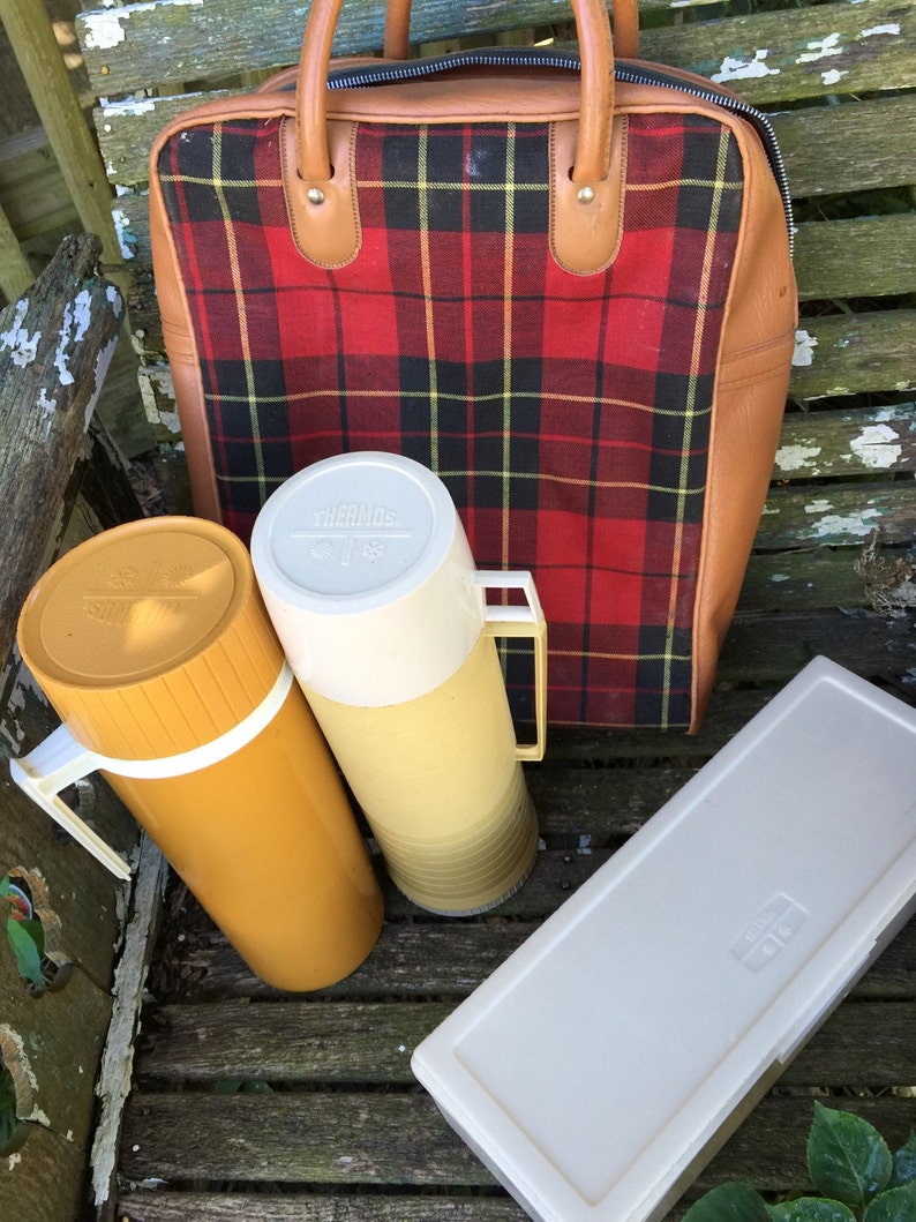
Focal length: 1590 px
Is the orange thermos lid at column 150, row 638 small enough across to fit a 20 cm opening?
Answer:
Yes
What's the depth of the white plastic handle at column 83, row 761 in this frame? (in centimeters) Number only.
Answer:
69.4
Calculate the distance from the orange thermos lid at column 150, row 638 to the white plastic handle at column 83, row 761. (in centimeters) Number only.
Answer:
7.2
